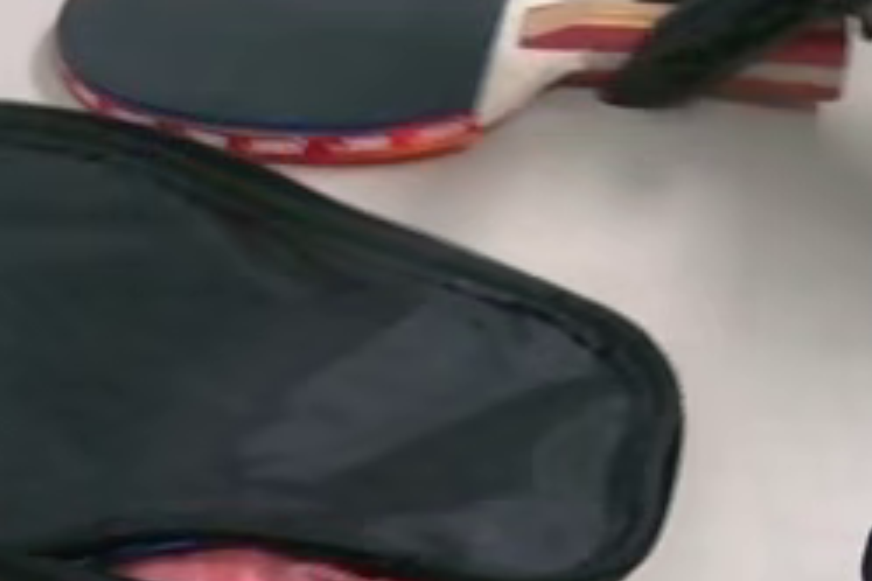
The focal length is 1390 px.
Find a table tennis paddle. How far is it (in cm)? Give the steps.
Pixel: (264, 40)
Edges: (57, 40), (639, 40)
Apparent size = 639 - 57 = 582 px
True size ≈ 18.7 cm
Distance = focal length · true size / apparent size = 1390 · 18.7 / 582 = 44.7 cm
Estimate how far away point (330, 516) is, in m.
0.285
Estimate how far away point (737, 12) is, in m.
0.394
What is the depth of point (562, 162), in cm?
40.8
